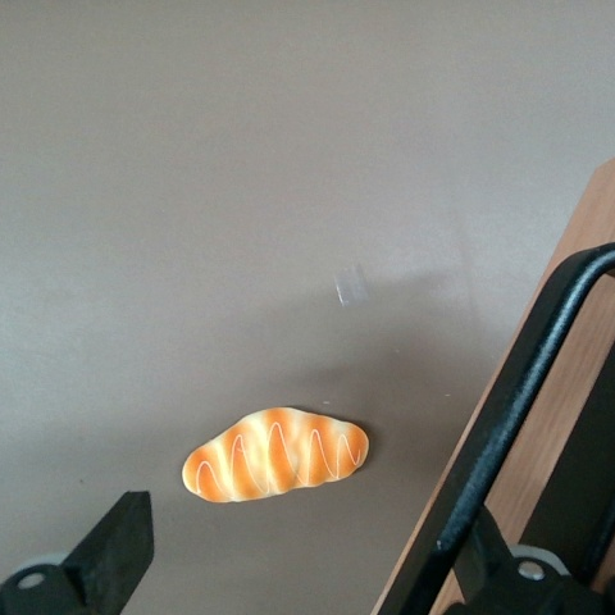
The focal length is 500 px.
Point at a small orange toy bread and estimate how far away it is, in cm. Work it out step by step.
Location: (276, 456)
Endpoints: (182, 472), (364, 431)
Size in the image = sqrt((364 - 182)^2 + (472 - 431)^2) = 187 px
Physical size ≈ 13.7 cm
Distance = focal length * physical size / size in the image = 500 * 13.7 / 187 = 36.6 cm
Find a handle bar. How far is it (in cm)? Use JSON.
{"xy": [533, 385], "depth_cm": 12.0}
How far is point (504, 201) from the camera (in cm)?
40.4
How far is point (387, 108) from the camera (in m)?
0.403
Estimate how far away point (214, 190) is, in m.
0.390
